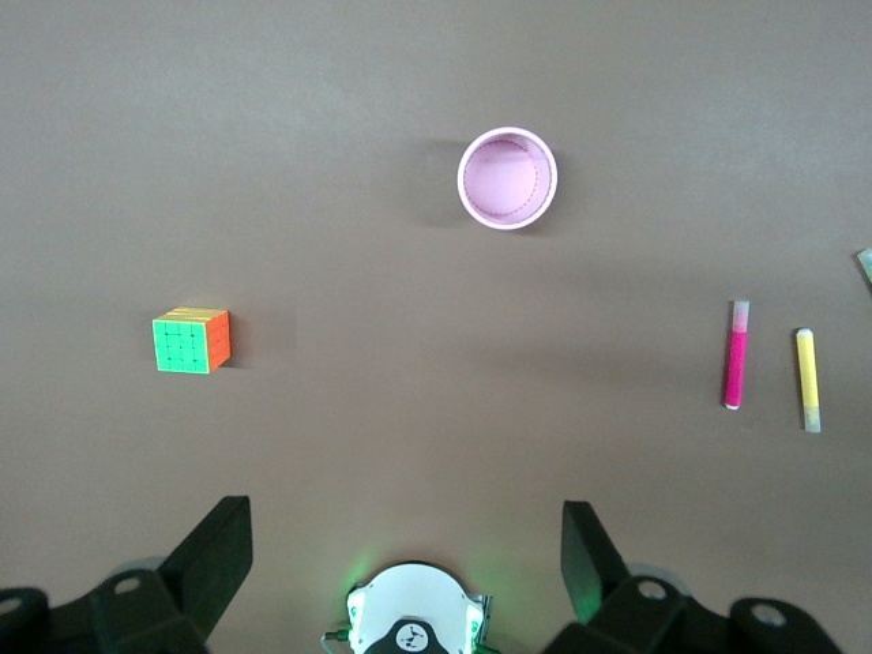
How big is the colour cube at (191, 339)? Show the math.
Physical span ~ 7.4 cm
Edge pixels: (191, 308), (191, 372)
Span in the image = 372 - 308 = 64 px
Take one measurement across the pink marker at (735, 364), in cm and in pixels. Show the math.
Physical span ~ 12.8 cm
Edge pixels: (731, 409), (742, 302)
Span in the image = sqrt((742 - 731)**2 + (409 - 302)**2) = 108 px
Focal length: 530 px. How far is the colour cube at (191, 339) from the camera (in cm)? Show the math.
Depth = focal length * physical span / span in the image = 530 * 7.4 / 64 = 61.3 cm
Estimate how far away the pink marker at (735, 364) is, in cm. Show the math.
Depth = focal length * physical span / span in the image = 530 * 12.8 / 108 = 62.8 cm
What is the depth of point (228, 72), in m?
0.550
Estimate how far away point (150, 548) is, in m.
0.728
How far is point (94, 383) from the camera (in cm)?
65.8
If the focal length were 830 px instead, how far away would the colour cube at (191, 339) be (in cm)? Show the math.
Depth = focal length * physical span / span in the image = 830 * 7.4 / 64 = 96.0 cm
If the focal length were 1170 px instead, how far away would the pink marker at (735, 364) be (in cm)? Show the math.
Depth = focal length * physical span / span in the image = 1170 * 12.8 / 108 = 138.7 cm
